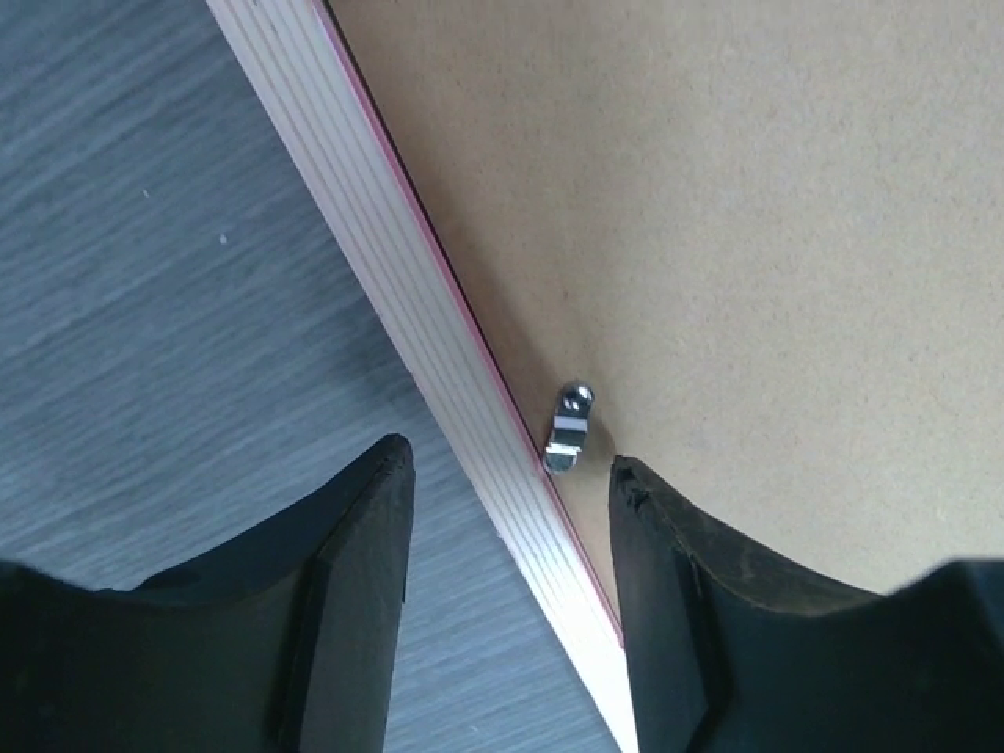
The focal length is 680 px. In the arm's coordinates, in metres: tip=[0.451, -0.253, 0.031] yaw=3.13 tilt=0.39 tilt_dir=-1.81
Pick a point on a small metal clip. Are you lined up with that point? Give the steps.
Small metal clip: at (562, 454)
Where the gripper would land: (512, 460)
Error right in the picture: about 0.012 m
Error up in the picture: about -0.002 m
Picture right, in the arm's axes = (cos(yaw), sin(yaw)) = (cos(3.13), sin(3.13)) = (-1.000, 0.012)
Picture up, in the arm's axes = (-sin(yaw), cos(yaw)) = (-0.012, -1.000)
Move = error right * picture right + error up * picture up = 0.012 * (-1.000, 0.012) + (-0.002) * (-0.012, -1.000) = (-0.012, 0.002) m
New position = tip + move = (0.451, -0.253) + (-0.012, 0.002) = (0.439, -0.251) m
Length of the move = sqrt((-0.012)^2 + 0.002^2) = 0.012 m
Lined up (within 0.02 m)? 0.012 < 0.02, so yes
